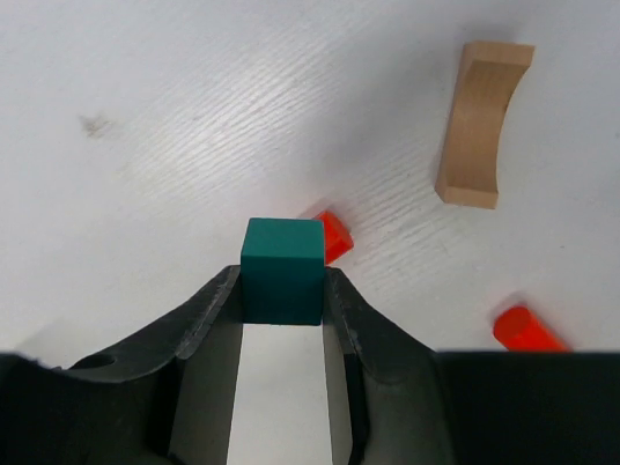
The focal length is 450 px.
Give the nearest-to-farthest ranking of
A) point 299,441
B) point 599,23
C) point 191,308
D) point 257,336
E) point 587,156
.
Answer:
point 191,308
point 599,23
point 587,156
point 257,336
point 299,441

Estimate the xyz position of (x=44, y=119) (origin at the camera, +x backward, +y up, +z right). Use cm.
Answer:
(-24.2, 6.2, -14.5)

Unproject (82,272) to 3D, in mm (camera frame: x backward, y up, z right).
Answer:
(-271, -24, -138)

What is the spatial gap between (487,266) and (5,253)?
286 millimetres

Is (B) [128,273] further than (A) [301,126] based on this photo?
Yes

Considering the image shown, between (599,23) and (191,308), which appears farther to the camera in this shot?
(599,23)

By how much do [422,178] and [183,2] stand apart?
0.149 metres

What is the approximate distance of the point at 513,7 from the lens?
20.9cm

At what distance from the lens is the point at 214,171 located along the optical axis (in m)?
0.245

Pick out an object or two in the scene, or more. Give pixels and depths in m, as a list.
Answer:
- teal cube (283,261): 0.133 m

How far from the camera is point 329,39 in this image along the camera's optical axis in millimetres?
219

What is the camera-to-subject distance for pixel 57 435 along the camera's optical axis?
40 millimetres

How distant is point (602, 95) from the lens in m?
0.219

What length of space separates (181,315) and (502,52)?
17.5cm

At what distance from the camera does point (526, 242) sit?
0.807ft

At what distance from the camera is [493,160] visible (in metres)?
0.224

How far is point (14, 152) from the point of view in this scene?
0.817ft

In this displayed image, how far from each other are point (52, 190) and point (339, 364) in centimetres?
24.3
